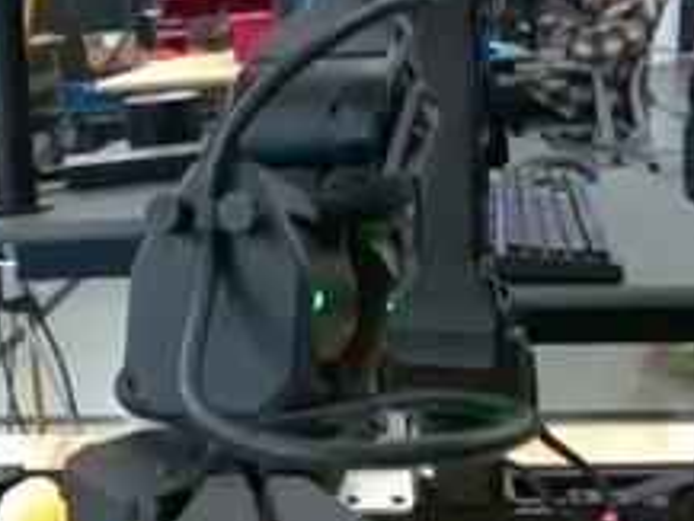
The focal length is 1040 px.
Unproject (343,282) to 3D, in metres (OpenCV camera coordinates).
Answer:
(-0.003, 0.008, 0.347)

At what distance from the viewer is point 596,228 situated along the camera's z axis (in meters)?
1.140

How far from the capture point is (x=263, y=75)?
38.4 cm

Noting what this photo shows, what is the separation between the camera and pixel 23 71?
104.1 centimetres

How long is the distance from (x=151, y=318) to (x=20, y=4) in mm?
814

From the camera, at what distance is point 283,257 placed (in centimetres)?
30.4

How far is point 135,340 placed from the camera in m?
0.312

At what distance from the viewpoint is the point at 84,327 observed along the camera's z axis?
3741 mm

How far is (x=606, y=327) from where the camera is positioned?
3.316 feet

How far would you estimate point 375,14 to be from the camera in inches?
15.58

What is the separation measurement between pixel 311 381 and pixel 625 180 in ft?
4.006

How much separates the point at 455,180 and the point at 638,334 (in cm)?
45.1

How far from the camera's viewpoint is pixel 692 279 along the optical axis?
1026 millimetres

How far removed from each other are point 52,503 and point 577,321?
2.080 feet

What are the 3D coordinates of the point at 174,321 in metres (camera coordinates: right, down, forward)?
(-0.053, 0.018, 0.309)

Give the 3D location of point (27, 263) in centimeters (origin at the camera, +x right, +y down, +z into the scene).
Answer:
(-33.2, 0.3, 104.1)

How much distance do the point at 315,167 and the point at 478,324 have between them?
28.3 centimetres

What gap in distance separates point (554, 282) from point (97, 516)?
738 millimetres
